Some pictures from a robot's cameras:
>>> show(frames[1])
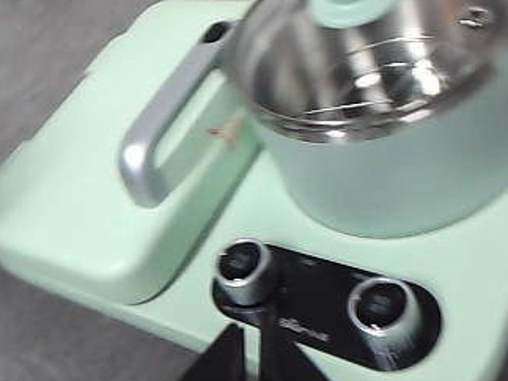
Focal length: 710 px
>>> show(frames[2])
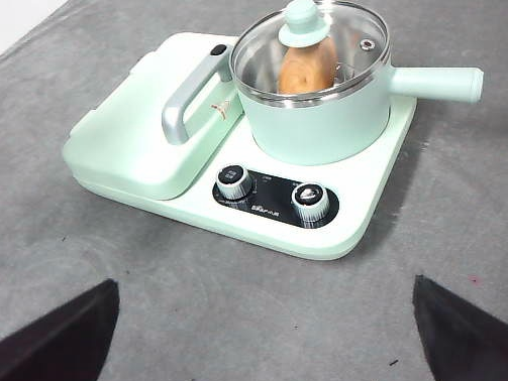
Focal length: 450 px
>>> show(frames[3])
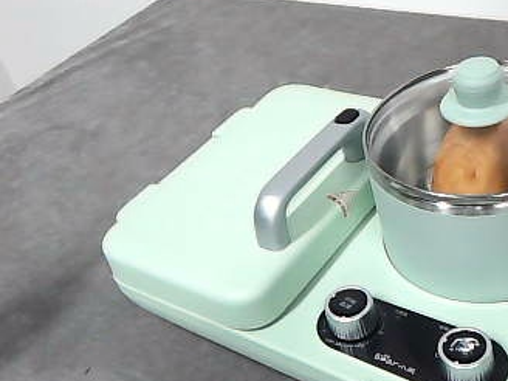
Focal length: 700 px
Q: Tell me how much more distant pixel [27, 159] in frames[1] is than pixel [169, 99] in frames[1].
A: 0.075 metres.
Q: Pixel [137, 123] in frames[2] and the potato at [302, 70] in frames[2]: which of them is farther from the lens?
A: Pixel [137, 123] in frames[2].
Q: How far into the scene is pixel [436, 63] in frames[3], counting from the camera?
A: 0.811 metres.
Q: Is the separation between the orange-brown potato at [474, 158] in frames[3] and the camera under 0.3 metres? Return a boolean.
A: False
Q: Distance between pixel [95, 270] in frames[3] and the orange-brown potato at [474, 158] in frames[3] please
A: 0.387 metres.
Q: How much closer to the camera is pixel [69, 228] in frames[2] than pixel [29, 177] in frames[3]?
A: 0.275 metres.
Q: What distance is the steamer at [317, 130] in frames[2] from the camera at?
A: 0.422 metres.
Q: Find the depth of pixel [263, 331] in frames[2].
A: 0.419 metres.
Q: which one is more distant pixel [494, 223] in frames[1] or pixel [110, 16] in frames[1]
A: Pixel [110, 16] in frames[1].
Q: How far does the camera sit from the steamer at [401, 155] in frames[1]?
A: 0.337 metres.
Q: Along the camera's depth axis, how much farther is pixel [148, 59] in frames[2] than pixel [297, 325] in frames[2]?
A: 0.196 metres.
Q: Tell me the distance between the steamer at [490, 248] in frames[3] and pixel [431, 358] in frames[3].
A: 0.078 metres.
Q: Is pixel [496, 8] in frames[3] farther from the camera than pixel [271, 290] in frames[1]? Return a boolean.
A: True
